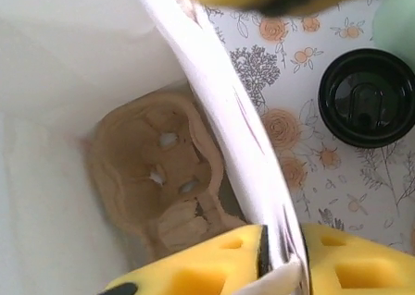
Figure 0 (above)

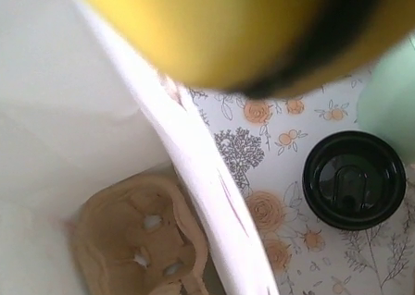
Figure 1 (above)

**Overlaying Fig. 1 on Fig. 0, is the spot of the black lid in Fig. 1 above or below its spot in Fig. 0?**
below

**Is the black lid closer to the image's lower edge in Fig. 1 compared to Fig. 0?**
yes

